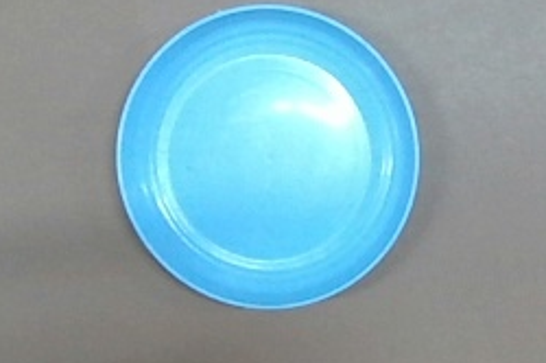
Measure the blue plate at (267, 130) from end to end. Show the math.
Actual size ~ 20.0 cm
Opposite edges: (268, 5), (268, 307)
Size in pixels = 307 - 5 = 302 px
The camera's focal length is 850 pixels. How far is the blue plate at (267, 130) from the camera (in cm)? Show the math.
Depth = focal length * actual size / size in pixels = 850 * 20.0 / 302 = 56.3 cm
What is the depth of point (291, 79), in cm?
56.2
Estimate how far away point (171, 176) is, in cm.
57.1
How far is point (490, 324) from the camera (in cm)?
59.7
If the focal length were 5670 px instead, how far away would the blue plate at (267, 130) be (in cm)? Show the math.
Depth = focal length * actual size / size in pixels = 5670 * 20.0 / 302 = 375.5 cm
